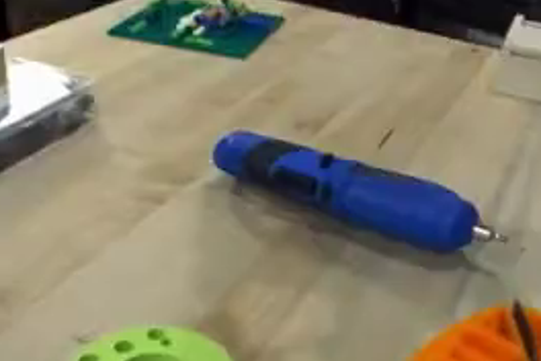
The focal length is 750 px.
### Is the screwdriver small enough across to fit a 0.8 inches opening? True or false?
false

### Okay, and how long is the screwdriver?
Tip to tip, the screwdriver measures about 8.9 inches.

